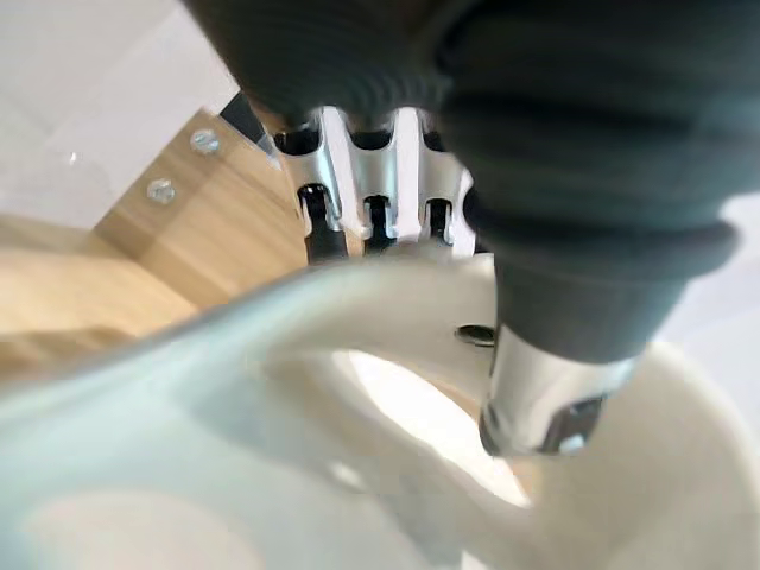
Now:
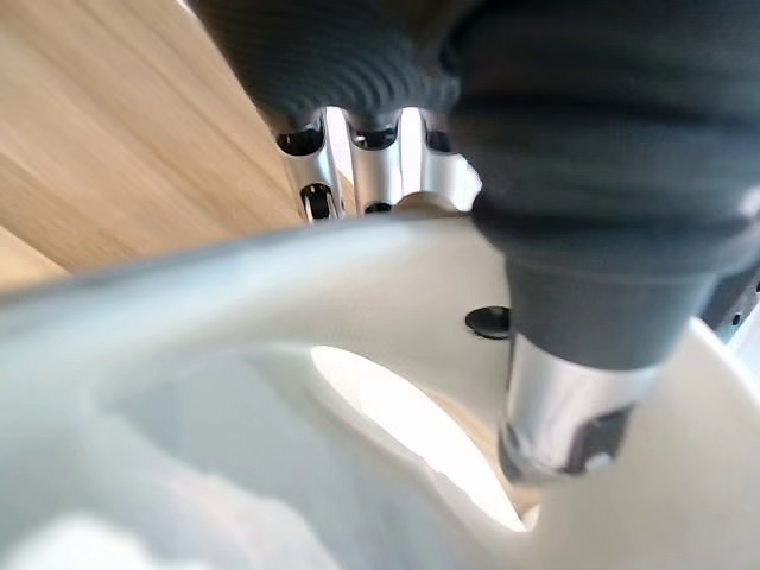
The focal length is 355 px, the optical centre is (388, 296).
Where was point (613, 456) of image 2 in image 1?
on the gripper
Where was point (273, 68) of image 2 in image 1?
on the gripper
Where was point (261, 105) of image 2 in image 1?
on the gripper
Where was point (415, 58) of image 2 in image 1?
on the gripper
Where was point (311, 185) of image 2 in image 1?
on the gripper
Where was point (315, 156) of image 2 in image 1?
on the gripper
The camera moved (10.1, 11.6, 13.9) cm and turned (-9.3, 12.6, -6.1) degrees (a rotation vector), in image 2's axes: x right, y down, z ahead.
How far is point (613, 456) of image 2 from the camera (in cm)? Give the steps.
Match in image 1: it moves with the camera, so can't triangulate
Depth ≈ 8.8 cm
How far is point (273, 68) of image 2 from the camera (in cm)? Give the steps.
Match in image 1: it moves with the camera, so can't triangulate
Depth ≈ 6.1 cm
